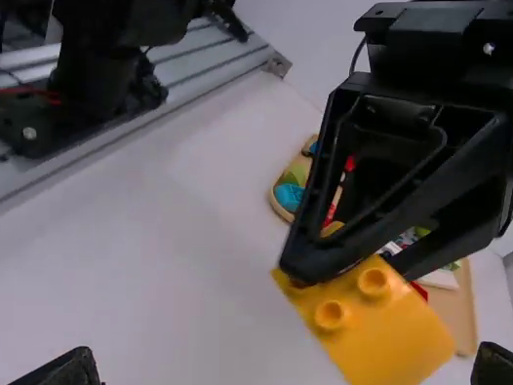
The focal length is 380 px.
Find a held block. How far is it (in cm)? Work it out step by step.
Pixel: (384, 334)
Edge pixels: (322, 346), (406, 281)
Apparent span = √((406 - 322)² + (346 - 281)²) = 106 px
Real span ≈ 3.1 cm
Depth = focal length · real span / apparent span = 380 · 3.1 / 106 = 11.1 cm
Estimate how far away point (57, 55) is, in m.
0.388
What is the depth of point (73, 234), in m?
0.330
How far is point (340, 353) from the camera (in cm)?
10.9
